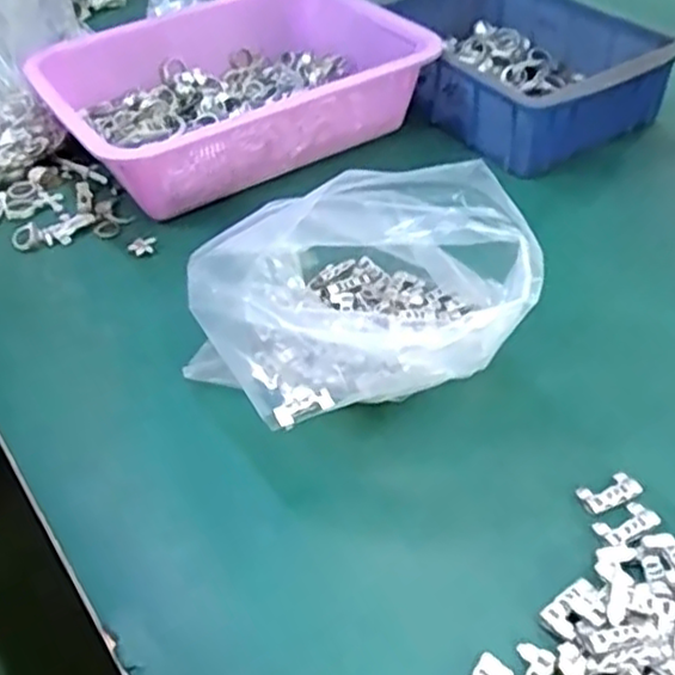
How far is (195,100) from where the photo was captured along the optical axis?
66.1 cm

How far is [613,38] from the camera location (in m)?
0.67

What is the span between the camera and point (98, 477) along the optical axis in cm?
41.6

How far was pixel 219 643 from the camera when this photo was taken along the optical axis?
34.6cm

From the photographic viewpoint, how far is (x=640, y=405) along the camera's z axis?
1.441 feet

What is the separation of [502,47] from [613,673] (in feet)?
1.84

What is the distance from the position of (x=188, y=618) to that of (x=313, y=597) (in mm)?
59

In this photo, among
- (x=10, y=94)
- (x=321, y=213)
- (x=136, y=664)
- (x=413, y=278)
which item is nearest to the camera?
(x=136, y=664)

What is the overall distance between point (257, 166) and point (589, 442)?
325 millimetres

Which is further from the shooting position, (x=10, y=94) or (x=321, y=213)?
(x=10, y=94)

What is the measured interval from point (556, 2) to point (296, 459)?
1.780 ft

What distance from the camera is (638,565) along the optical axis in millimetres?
362

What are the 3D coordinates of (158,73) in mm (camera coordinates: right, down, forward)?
(-166, -245, 689)

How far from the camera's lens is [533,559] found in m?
0.37

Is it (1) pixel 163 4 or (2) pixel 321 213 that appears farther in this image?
(1) pixel 163 4

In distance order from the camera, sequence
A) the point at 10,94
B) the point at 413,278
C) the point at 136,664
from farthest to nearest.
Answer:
the point at 10,94 → the point at 413,278 → the point at 136,664

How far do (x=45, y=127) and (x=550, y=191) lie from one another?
1.376ft

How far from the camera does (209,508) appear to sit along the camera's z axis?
40.0 centimetres

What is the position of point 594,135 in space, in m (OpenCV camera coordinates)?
(0.211, -0.166, 0.625)

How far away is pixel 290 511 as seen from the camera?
395 millimetres

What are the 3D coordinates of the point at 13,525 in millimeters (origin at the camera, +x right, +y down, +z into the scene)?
(-522, 302, 1217)

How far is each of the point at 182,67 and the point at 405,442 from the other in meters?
0.45

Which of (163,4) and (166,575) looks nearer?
(166,575)
